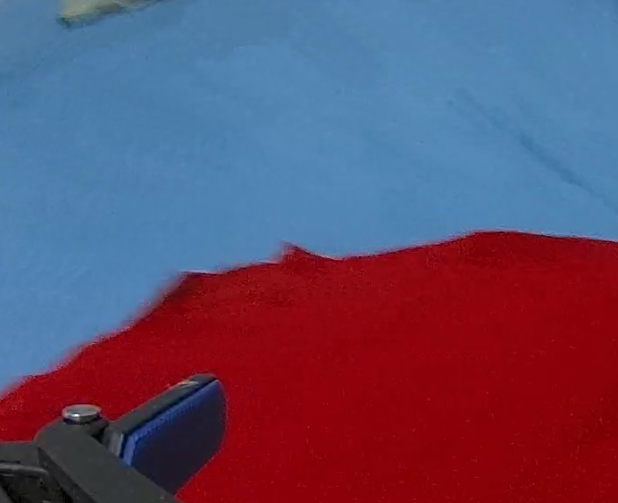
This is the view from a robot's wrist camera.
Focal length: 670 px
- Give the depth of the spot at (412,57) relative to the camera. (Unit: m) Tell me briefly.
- The spot at (412,57) sits about 0.665 m away.
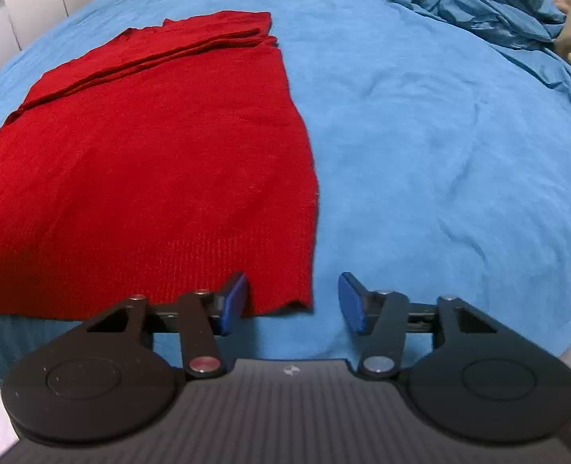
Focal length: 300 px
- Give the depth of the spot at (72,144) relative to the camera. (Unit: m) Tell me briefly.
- The spot at (72,144) sits about 0.235 m away.
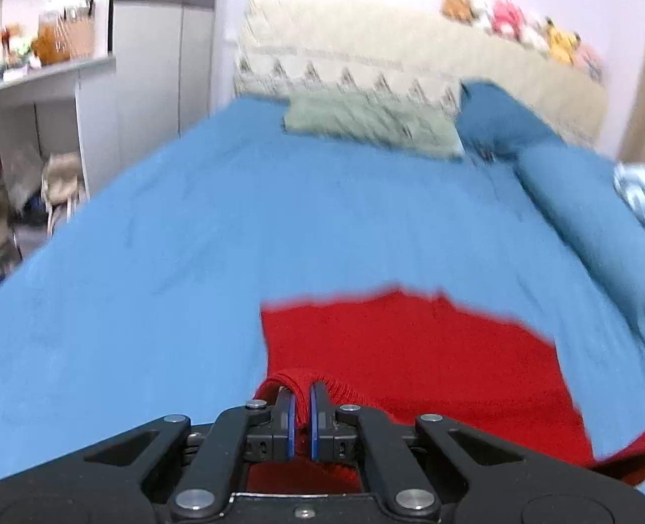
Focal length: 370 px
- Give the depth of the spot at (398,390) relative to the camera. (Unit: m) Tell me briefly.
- The spot at (398,390) sits about 0.410 m away.
